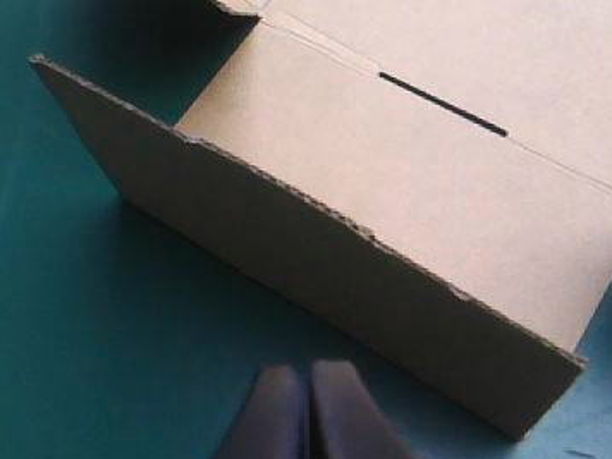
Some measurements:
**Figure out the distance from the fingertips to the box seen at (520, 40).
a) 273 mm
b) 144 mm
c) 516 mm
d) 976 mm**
a)

